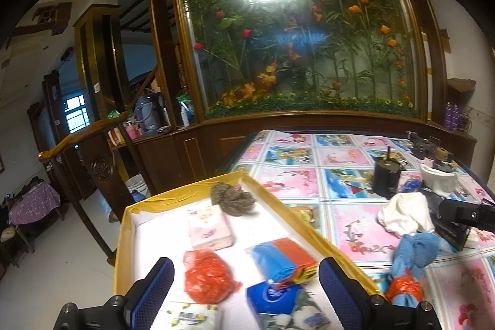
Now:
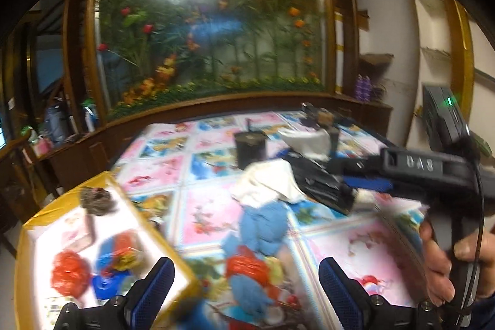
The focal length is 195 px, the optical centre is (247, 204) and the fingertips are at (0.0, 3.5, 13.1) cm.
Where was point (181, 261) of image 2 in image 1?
[367, 280]
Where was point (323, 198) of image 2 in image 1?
[446, 234]
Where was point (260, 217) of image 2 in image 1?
[419, 245]
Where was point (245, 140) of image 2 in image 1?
[386, 167]
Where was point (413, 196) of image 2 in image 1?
out of view
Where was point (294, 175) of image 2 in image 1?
[429, 209]
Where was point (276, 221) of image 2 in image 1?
[430, 250]
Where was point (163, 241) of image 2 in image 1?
[346, 257]
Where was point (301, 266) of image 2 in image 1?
[434, 291]
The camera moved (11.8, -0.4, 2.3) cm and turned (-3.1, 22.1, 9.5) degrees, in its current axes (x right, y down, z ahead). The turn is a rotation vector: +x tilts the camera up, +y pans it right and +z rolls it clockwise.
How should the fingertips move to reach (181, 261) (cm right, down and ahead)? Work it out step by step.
Match in image 1: (367, 280)
Lens distortion: too large to triangulate
Depth by eye ≈ 16.3 cm
Right of the camera ≈ -5.9 cm
Down from the camera ≈ 5.1 cm
Offset = (right, down, depth) - fingertips = (-5.9, 5.1, 16.3) - (0.0, 3.5, 13.1) = (-5.9, 1.6, 3.2) cm
Would closing now pinch that exact spot? no
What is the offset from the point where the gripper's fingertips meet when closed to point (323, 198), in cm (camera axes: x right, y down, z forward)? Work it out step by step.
Match in image 1: (446, 234)
Lens distortion: too large to triangulate
Depth by eye ≈ 27.0 cm
Right of the camera ≈ 11.1 cm
Down from the camera ≈ -0.8 cm
Offset = (right, down, depth) - fingertips = (11.1, -0.8, 27.0) - (0.0, 3.5, 13.1) = (11.1, -4.3, 13.9) cm
Would closing now pinch that exact spot? no
